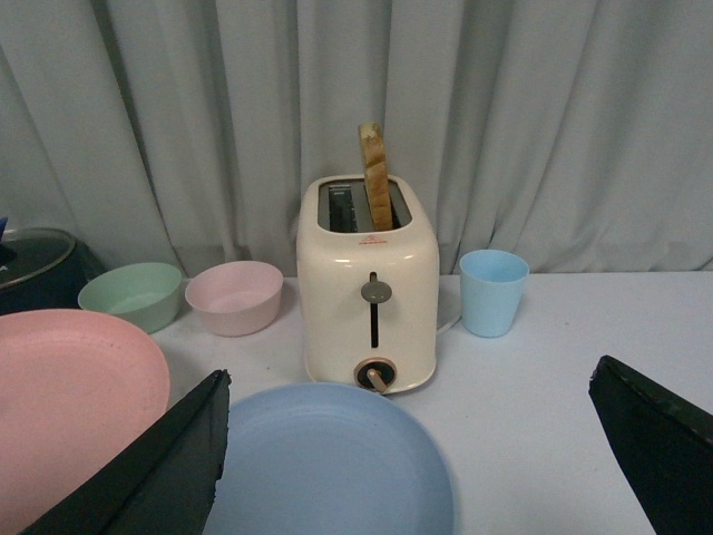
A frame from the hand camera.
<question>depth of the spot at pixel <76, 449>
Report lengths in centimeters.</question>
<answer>I'd estimate 38.4 centimeters.</answer>
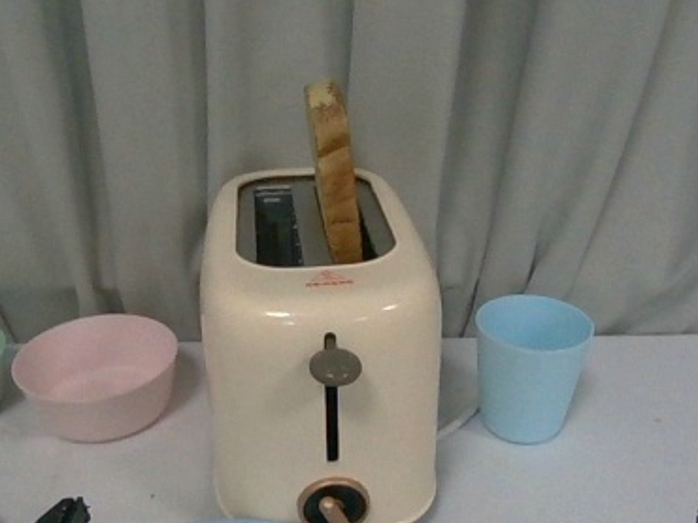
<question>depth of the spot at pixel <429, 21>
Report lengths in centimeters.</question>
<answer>I'd estimate 47.5 centimeters.</answer>
